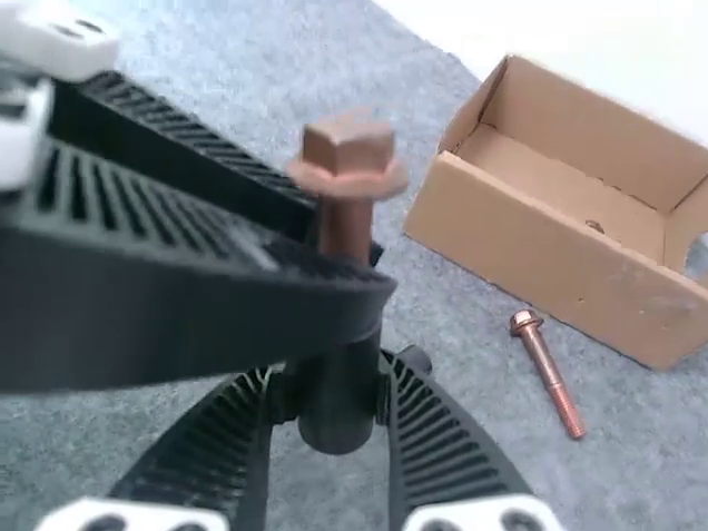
Which is farther away in this picture, the black sleeve at <334, 389> or the spot at <548, 501>? Answer in a sentence. -> Of the black sleeve at <334, 389> and the spot at <548, 501>, the more distant from the viewpoint is the spot at <548, 501>.
Can you estimate how far the spot at <512, 430> is from the spot at <687, 77>? Answer in a sentence. -> The direct distance between the spot at <687, 77> and the spot at <512, 430> works out to 31.9 cm.
Depth estimate for the spot at <687, 77>, please. Answer in a sentence. -> The camera is separated from the spot at <687, 77> by 38.7 cm.
the spot at <592, 262> further than 10 cm from cam
Yes or no? -> yes
is the spot at <70, 37> closer than 4 cm to the camera
Yes or no? -> no
How far is the spot at <627, 203> located from the black sleeve at <334, 389>? Answer in a sentence. -> The vector from the spot at <627, 203> to the black sleeve at <334, 389> has a length of 40.2 cm.
please estimate depth for the spot at <677, 323>
Answer in a sentence. -> From the viewpoint of this photo, the spot at <677, 323> is 28.3 cm away.
